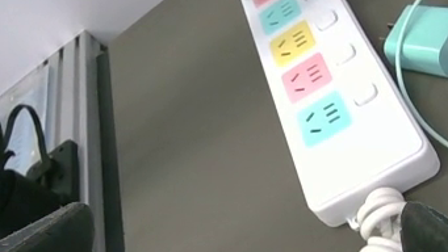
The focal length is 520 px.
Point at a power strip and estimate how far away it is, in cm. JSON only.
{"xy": [355, 139], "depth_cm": 31.3}
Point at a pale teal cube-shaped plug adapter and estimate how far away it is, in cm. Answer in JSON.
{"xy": [436, 28], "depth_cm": 32.7}
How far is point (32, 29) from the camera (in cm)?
68.1
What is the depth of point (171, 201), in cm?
42.3
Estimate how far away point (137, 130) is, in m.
0.503
